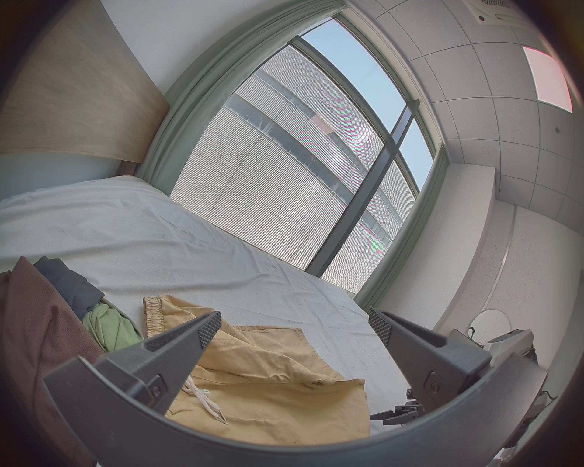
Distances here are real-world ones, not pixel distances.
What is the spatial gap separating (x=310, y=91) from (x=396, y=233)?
1.866 metres

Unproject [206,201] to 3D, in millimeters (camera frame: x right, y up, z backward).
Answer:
(-593, 225, -1014)

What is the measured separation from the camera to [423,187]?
166.0cm

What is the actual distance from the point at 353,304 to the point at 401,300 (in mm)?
911

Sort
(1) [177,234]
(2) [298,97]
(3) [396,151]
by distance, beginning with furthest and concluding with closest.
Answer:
(3) [396,151]
(2) [298,97]
(1) [177,234]

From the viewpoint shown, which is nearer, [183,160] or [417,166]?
[183,160]

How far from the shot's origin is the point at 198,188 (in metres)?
0.967

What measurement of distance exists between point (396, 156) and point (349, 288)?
5.386ft

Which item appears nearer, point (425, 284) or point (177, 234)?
point (177, 234)

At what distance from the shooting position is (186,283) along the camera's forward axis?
1.189 ft

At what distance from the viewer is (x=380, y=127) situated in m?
1.319

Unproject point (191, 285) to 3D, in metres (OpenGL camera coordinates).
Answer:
(-0.268, -0.139, -0.367)

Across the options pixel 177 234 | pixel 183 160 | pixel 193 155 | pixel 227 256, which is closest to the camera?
pixel 177 234

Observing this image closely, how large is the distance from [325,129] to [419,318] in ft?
7.229

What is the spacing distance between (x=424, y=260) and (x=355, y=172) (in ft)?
4.698

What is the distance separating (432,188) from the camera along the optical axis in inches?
65.52

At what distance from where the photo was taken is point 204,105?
0.686 metres

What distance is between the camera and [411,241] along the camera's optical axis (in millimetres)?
1732

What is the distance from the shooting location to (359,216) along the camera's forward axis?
55.80 inches

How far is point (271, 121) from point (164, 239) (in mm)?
1077

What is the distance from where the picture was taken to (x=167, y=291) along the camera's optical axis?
0.291m

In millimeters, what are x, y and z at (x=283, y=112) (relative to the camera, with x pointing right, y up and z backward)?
(-66, 936, -1031)

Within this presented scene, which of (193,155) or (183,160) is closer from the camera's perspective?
(183,160)
